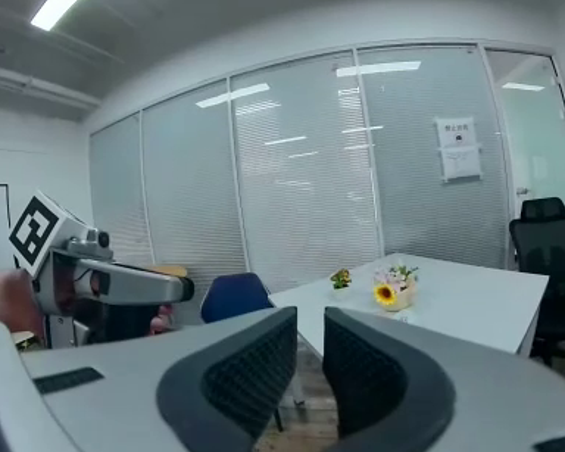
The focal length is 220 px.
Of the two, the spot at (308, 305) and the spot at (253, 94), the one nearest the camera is the spot at (308, 305).
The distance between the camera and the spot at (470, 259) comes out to 5 ft.
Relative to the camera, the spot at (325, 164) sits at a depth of 5 ft.
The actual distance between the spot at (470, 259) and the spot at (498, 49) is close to 6 ft.
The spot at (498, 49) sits 3 ft from the camera.
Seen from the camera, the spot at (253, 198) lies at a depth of 6 ft.
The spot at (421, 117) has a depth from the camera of 5 ft.
